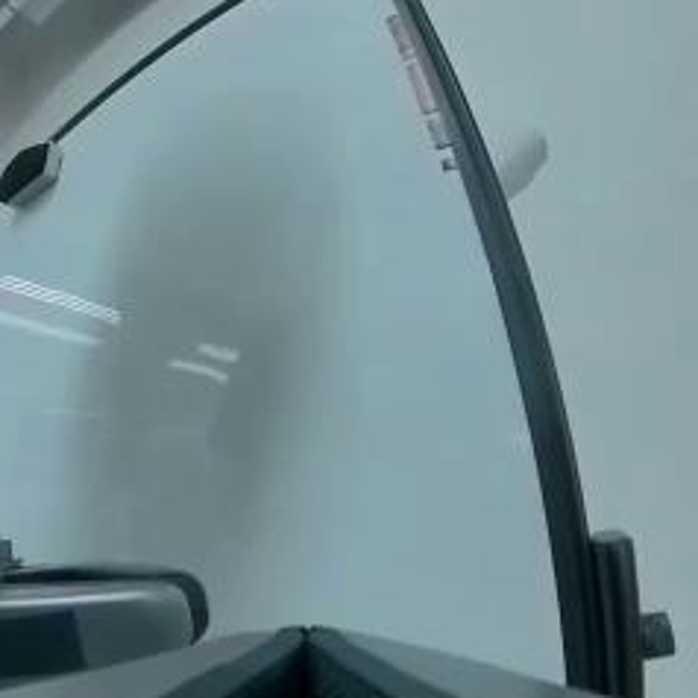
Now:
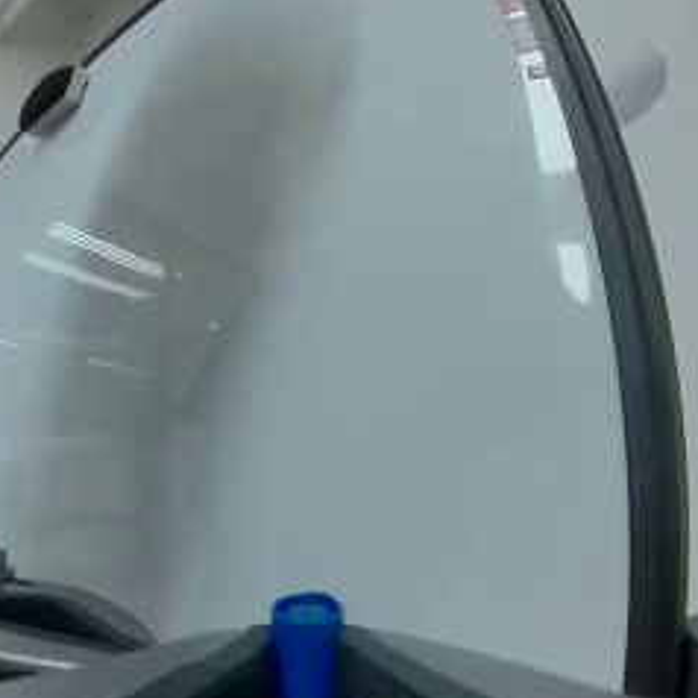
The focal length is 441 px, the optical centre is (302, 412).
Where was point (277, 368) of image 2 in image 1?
[271, 406]
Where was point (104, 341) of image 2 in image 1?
[111, 396]
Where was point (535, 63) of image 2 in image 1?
[447, 157]
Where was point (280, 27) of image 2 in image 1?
[238, 120]
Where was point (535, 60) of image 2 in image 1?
[447, 154]
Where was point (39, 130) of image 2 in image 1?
[16, 203]
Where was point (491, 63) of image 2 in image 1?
[413, 156]
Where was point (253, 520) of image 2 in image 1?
[266, 525]
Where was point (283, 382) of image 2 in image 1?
[277, 416]
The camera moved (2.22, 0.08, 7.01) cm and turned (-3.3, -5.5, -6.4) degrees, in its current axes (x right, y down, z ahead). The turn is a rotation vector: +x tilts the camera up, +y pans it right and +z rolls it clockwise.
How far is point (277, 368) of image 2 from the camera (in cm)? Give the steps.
In image 1: (271, 406)
Lens distortion: small
Without the rotation = (271, 406) rotated by (3.3, 5.5, 6.4) degrees = (316, 380)
Shift in x = 316 - 277 = 39 px
Pixels from centre = 316 - 302 = 14 px
Depth = (focal length * move right - pixels from centre * move ahead) / shift = (441 * 2.22 - 14 * 7.01) / 39 = (979.02 - 98.14) / 39 = 880.88 / 39 = 22.6 cm
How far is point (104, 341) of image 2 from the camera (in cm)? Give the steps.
In image 1: (111, 396)
Lens distortion: too large to triangulate
Depth: about 32.2 cm
